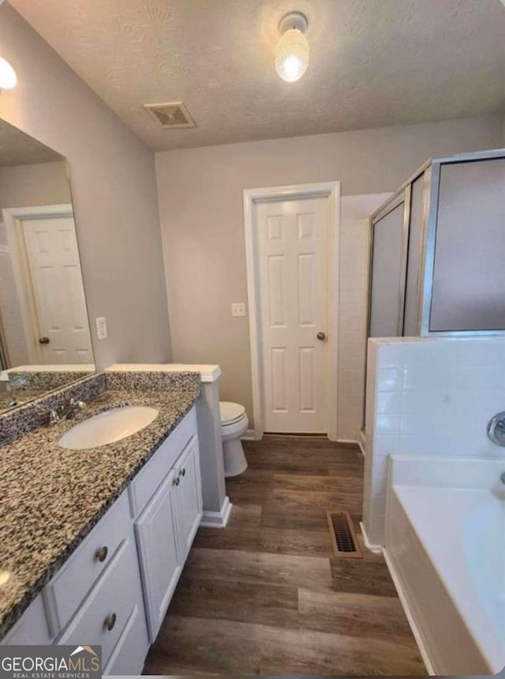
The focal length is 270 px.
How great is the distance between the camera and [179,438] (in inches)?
48.0

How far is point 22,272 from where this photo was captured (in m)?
1.10

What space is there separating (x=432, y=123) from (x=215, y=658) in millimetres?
3193

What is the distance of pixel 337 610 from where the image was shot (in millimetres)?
1156

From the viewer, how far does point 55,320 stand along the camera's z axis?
1.27 m

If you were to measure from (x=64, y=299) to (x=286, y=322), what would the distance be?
1.60 m

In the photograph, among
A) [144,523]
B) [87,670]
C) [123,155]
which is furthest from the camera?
[123,155]

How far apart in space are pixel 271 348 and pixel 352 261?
97cm

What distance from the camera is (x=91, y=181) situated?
1.51 m

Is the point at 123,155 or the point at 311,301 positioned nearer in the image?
the point at 123,155

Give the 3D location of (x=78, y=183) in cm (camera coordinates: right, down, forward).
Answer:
(-90, -80, 142)

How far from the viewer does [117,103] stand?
1.62 m

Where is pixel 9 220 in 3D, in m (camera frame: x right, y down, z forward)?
(-0.93, -0.46, 1.06)

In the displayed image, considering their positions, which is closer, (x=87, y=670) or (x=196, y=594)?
(x=87, y=670)

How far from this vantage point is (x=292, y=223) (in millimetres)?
2230

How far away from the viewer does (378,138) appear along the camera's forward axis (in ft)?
6.57

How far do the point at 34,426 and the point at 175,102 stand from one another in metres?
1.87

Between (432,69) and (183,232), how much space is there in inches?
71.7

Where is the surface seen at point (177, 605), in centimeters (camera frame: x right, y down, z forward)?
(-33, 116, 120)

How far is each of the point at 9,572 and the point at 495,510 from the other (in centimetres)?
166

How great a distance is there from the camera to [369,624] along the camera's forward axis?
110cm

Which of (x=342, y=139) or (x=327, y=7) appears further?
(x=342, y=139)

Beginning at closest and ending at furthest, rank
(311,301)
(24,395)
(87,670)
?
1. (87,670)
2. (24,395)
3. (311,301)
